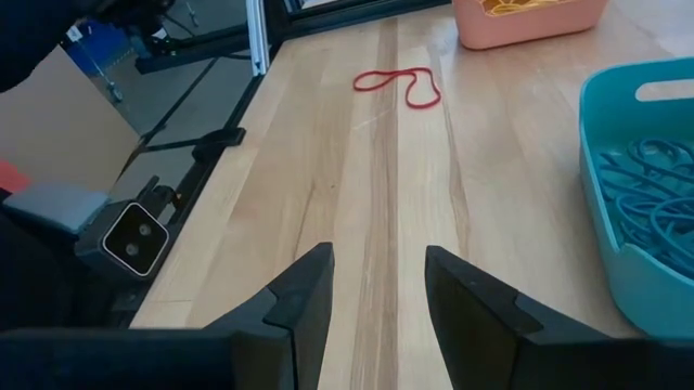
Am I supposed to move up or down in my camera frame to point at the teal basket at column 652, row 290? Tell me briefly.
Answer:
Down, toward the teal basket at column 652, row 290.
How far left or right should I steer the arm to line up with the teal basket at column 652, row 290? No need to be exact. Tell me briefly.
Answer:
About 11 centimeters to the right.
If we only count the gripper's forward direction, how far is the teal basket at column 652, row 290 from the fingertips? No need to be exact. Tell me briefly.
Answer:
Estimated 2 centimeters.
